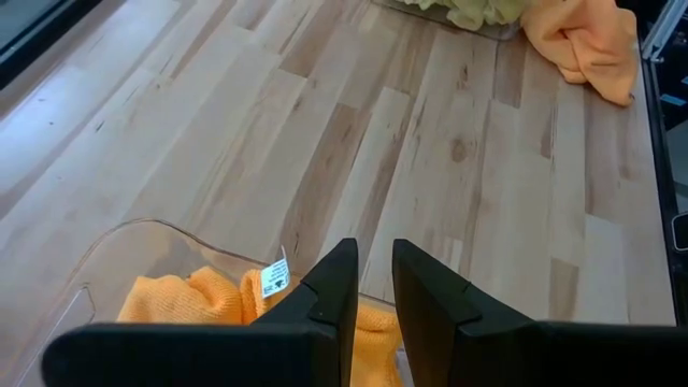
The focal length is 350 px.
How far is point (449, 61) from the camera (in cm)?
47.1
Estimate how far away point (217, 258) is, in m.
0.311
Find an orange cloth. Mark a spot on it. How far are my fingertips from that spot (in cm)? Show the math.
Where the fingertips would meet: at (378, 257), depth ≈ 11.0 cm
Orange cloth: at (578, 30), depth ≈ 47.3 cm
Ahead = object depth - fingertip depth = 47.3 - 11.0 = 36.3 cm
Right of the fingertips ≈ 30.9 cm
Down from the fingertips ≈ -24.7 cm
Distance = √(ahead² + right² + down²) = √(36.3² + 30.9² + (-24.7)²) = 53.7 cm
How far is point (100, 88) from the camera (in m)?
0.371
